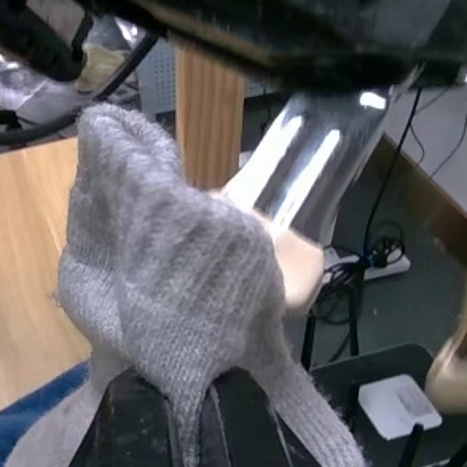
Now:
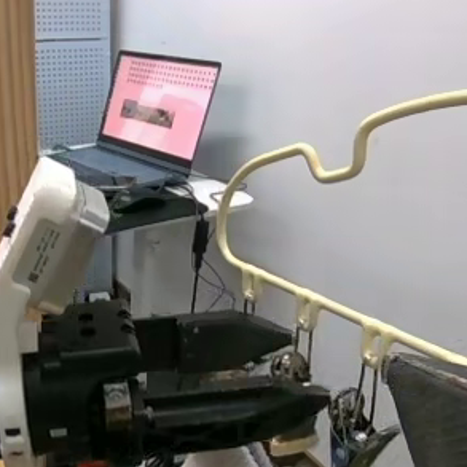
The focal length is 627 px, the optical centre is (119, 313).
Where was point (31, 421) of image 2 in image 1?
moved
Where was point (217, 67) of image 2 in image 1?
out of view
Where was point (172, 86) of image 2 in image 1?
out of view
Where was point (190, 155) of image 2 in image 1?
out of view
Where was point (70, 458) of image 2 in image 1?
moved
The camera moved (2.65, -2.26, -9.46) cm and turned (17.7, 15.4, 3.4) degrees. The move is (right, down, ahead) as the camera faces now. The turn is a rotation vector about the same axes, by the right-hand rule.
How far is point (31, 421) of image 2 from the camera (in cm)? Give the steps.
In image 1: it moved, so can't triangulate
Estimated depth: about 21.6 cm
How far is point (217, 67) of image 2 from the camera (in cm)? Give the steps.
In image 1: out of view, so can't triangulate
Estimated depth: about 118.1 cm
